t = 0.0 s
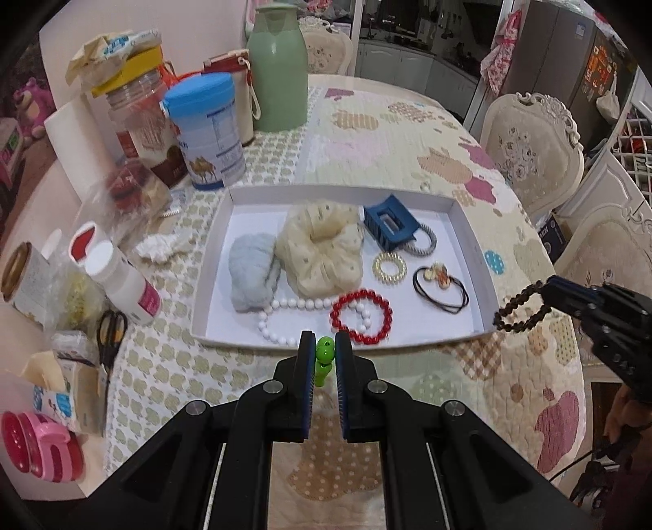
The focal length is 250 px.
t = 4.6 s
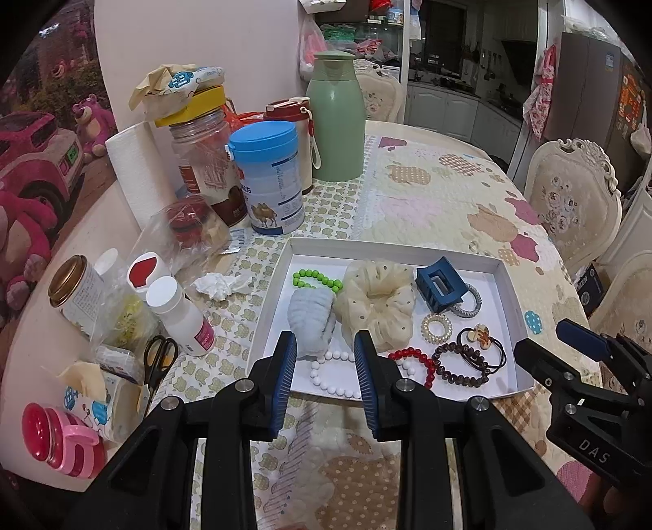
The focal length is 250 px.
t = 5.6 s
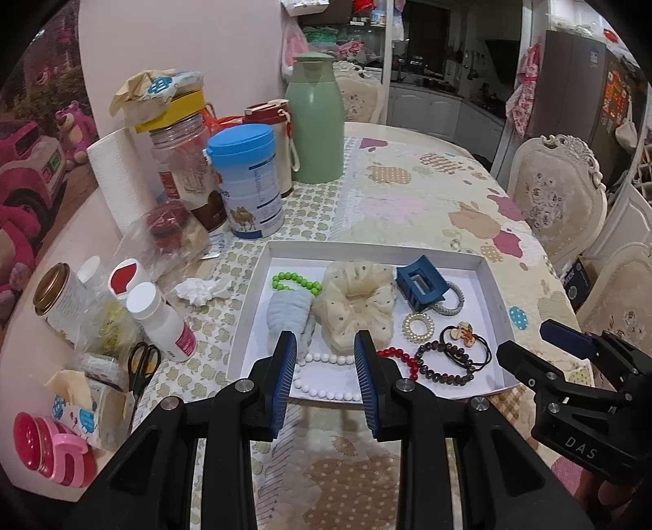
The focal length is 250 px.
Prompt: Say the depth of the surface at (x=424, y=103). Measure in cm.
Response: 244.2 centimetres.

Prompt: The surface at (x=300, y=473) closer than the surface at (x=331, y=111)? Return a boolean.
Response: True

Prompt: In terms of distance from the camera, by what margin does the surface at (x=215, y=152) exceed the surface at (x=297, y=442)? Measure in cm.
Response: 7.6 centimetres.

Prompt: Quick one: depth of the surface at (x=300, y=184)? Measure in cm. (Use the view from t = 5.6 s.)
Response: 51.8 centimetres.

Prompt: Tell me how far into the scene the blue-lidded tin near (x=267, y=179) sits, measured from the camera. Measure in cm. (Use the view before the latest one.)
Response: 33.3 centimetres.

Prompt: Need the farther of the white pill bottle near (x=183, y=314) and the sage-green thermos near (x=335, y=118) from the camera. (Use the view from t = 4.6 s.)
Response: The sage-green thermos.

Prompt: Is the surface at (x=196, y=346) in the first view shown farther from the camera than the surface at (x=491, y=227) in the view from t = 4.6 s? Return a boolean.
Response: False

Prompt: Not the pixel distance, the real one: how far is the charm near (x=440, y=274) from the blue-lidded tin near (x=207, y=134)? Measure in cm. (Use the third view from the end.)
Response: 35.7 centimetres.

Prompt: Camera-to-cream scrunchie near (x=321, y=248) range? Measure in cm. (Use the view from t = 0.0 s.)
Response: 26.9 centimetres.

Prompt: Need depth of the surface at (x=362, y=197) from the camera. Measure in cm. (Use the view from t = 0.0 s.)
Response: 33.4 centimetres.

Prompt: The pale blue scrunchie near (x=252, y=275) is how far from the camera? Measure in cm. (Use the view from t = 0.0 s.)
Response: 23.8 centimetres.

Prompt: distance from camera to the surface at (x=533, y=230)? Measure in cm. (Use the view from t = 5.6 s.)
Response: 68.0 centimetres.

